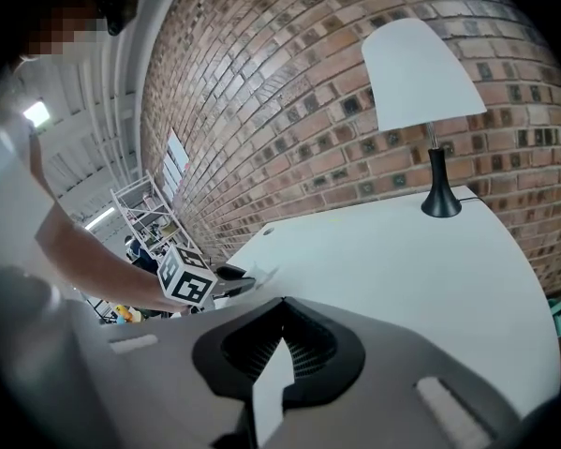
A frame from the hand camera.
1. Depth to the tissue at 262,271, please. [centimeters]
37.9 centimeters
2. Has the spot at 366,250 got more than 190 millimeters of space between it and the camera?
yep
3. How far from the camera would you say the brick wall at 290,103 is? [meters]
0.370 meters
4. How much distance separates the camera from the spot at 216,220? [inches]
44.1 inches
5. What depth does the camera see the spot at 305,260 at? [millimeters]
333 millimeters
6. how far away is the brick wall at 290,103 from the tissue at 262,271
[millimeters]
519 millimeters
